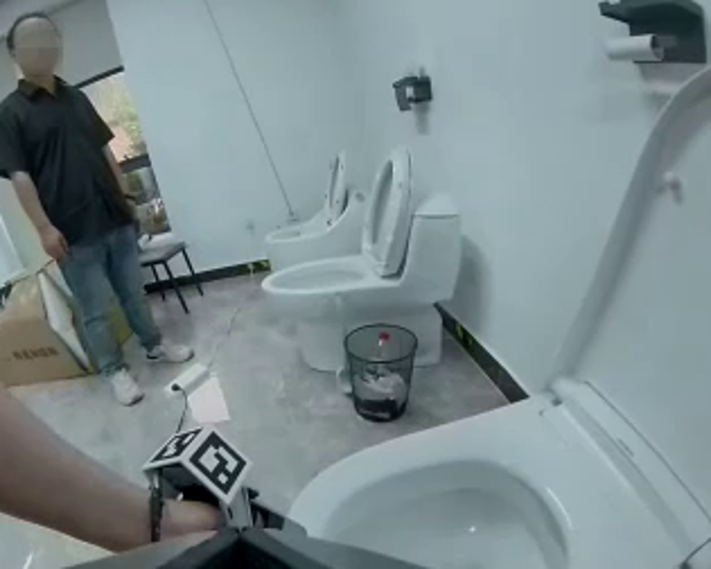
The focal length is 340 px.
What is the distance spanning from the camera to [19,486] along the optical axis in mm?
134

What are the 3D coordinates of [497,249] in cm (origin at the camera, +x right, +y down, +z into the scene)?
(50.8, -13.3, 128.2)

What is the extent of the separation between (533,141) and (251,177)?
2.092m

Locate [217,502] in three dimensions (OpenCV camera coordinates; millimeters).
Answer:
(-119, 201, 257)

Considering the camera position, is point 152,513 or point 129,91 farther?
point 129,91

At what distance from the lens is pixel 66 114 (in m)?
1.011

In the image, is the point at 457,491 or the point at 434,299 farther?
the point at 434,299

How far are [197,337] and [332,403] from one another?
1.014 meters

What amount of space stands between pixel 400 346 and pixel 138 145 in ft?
8.919

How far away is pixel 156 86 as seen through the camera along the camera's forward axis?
7.295 feet

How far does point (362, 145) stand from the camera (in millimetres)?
2663

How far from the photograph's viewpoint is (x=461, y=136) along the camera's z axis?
1386mm

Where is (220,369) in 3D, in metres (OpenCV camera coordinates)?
(-0.630, 0.391, 1.500)

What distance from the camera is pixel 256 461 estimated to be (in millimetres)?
980

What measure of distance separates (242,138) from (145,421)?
2152 mm

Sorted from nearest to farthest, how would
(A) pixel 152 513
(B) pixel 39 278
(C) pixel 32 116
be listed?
1. (A) pixel 152 513
2. (C) pixel 32 116
3. (B) pixel 39 278

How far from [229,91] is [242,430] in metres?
2.395

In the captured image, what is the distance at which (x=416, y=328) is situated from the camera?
1410 millimetres

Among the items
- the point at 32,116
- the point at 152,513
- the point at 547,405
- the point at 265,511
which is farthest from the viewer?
the point at 32,116

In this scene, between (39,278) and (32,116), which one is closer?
(32,116)

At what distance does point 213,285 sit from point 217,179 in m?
0.843

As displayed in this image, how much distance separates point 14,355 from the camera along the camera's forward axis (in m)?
1.317

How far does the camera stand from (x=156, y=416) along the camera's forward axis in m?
1.179
